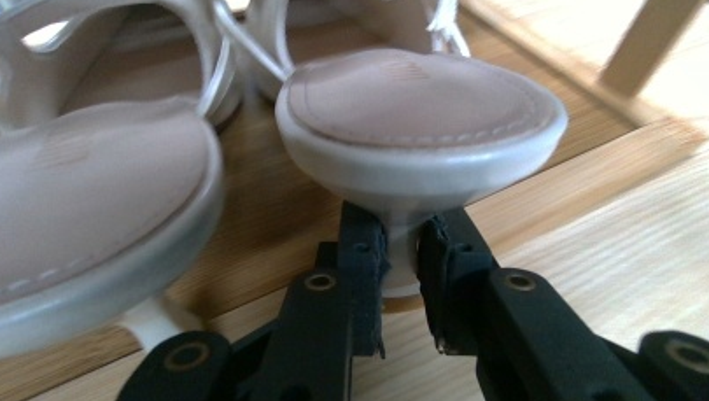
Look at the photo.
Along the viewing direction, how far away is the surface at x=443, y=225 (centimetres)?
8.7 cm.
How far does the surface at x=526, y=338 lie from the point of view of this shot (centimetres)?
5.6 cm.
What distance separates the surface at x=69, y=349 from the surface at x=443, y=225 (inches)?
4.5 in.
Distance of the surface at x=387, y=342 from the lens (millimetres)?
120 mm.
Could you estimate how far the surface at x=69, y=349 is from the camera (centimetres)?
11.3 cm.
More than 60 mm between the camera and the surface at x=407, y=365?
Yes.
